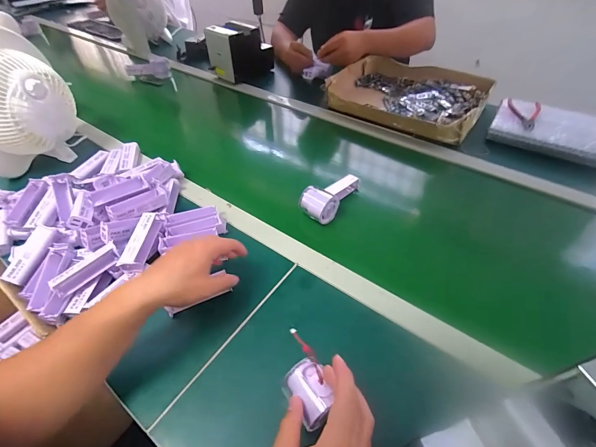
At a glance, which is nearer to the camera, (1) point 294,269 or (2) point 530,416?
(2) point 530,416

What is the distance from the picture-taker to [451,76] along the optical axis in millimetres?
915

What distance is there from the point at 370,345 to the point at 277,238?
243 mm

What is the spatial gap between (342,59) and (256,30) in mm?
302

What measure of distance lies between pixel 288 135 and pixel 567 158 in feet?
6.58

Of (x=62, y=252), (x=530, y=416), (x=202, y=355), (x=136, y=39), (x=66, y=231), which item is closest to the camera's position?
(x=530, y=416)

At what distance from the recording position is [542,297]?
0.76 meters

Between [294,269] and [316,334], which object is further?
[294,269]

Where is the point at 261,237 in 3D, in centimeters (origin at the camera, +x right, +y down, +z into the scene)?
(-6.8, 2.6, 57.7)

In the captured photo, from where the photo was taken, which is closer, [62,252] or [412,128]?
[62,252]

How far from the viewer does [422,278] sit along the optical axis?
39.83 inches

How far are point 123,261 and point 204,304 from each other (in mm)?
139

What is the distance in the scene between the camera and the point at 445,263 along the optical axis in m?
0.95

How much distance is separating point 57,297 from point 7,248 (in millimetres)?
206

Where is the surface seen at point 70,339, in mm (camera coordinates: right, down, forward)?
(-249, 127, 337)

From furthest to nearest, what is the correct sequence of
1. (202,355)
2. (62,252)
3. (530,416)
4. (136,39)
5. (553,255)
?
(136,39) > (553,255) > (62,252) > (202,355) > (530,416)

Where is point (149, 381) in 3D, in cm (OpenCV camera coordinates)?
(-20.2, 21.5, 41.9)

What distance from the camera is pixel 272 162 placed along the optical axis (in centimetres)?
265.7

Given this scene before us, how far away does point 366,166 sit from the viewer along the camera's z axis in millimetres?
2133

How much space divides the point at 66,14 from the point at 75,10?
0.06 meters

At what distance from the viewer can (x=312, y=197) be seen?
0.58m

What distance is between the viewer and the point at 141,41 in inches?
48.87

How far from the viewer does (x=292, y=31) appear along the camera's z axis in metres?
1.24
